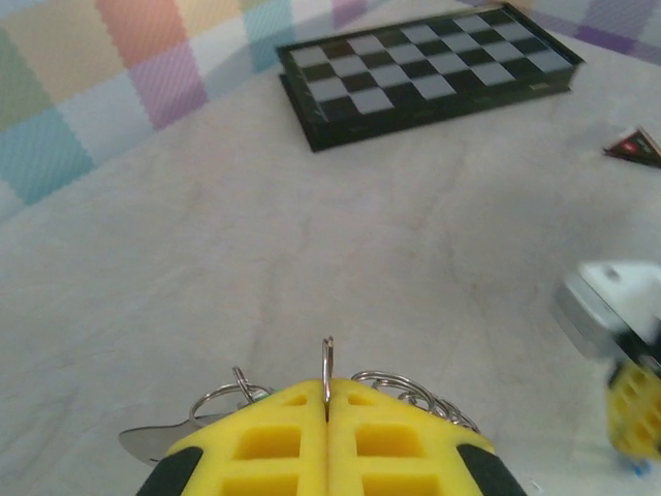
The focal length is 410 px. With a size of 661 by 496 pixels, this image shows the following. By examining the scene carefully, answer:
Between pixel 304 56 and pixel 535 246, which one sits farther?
pixel 304 56

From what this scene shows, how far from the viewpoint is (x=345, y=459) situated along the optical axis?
0.061 meters

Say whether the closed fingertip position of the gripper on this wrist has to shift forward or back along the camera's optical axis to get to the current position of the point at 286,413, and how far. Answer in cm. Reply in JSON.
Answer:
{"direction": "back", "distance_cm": 1.8}

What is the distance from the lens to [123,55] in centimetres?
45.5

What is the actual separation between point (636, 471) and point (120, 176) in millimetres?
551

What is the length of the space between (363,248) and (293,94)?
10.45 inches

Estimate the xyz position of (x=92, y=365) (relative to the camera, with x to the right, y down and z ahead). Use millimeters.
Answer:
(-197, 98, 340)

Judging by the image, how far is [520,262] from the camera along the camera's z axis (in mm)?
380

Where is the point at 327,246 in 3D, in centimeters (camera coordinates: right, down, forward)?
(0.3, -0.3, 40.2)

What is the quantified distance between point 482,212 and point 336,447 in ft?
1.298

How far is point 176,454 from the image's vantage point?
2.47 inches

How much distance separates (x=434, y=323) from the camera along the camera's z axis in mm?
348

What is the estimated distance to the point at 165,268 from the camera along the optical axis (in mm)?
395

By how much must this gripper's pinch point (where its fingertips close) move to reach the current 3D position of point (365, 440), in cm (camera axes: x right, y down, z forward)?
(0.6, -0.1, -2.1)

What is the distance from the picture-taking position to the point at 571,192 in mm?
428

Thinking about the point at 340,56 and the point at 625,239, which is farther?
the point at 340,56

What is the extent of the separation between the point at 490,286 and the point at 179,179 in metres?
0.353

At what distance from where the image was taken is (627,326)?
174 mm

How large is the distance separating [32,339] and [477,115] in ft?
1.773

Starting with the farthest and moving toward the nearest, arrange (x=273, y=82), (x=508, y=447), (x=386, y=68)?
(x=273, y=82) > (x=386, y=68) > (x=508, y=447)

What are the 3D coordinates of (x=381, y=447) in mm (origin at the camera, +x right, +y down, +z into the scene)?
(10, 36, 73)

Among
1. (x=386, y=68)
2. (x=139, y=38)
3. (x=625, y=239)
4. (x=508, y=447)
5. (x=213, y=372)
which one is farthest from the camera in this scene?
(x=386, y=68)

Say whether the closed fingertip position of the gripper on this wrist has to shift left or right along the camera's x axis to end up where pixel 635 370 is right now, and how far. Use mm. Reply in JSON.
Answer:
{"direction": "right", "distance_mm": 180}

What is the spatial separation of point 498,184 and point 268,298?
0.904ft

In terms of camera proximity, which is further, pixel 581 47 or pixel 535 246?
pixel 581 47

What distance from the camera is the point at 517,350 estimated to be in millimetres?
330

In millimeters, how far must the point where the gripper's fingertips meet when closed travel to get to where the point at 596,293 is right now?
164
